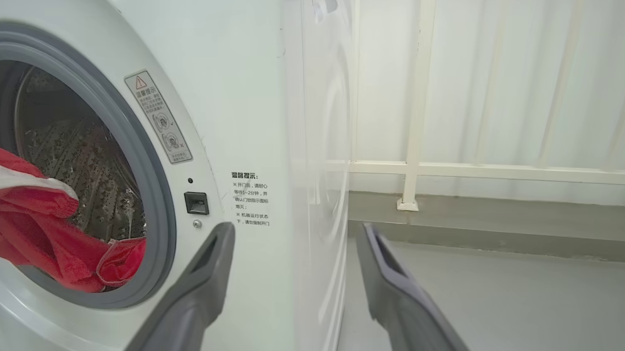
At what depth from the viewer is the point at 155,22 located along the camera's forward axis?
20.4cm

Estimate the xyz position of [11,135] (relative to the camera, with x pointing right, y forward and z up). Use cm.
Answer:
(-41.7, 37.9, 5.6)

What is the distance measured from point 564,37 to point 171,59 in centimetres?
111.2

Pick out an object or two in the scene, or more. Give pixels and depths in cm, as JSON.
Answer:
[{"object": "pale railing", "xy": [418, 81], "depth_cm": 93.8}]

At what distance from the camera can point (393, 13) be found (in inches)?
37.02

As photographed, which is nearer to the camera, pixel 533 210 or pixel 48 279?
pixel 48 279

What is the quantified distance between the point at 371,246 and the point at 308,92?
0.591ft

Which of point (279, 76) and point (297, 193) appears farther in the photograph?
point (297, 193)

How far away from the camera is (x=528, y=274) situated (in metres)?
0.864

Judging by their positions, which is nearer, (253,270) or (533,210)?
(253,270)

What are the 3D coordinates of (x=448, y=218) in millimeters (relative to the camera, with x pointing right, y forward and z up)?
(432, 1023, -140)

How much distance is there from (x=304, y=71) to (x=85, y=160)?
584 millimetres

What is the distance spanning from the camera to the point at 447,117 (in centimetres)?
103.8

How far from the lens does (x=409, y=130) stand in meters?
1.044

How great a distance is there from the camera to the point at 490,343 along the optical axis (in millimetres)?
661

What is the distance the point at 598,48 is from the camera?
903 mm

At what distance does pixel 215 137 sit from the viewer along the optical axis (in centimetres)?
22.5

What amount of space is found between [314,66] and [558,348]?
0.777 m
